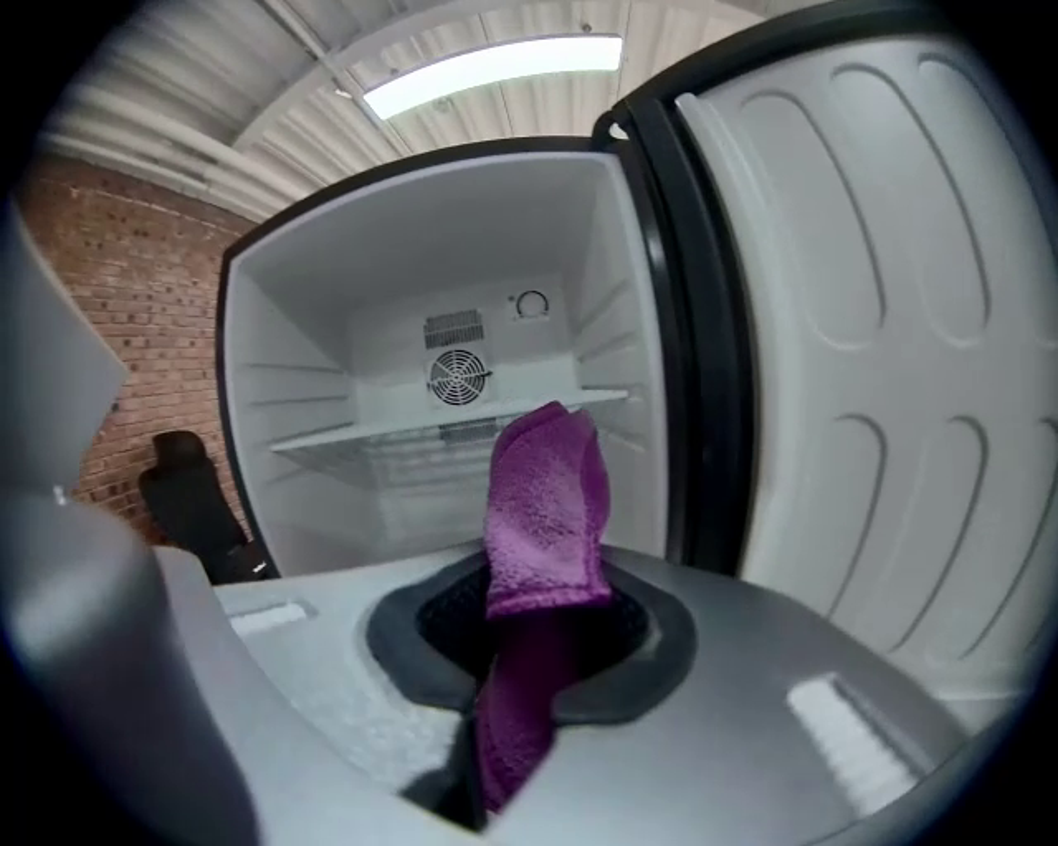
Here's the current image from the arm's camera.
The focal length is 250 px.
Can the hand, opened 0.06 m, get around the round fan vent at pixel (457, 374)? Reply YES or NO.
NO.
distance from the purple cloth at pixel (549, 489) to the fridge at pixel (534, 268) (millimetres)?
318 mm.
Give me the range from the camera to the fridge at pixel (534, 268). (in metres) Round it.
0.31 m.
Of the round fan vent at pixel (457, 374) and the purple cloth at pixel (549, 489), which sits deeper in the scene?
The round fan vent.
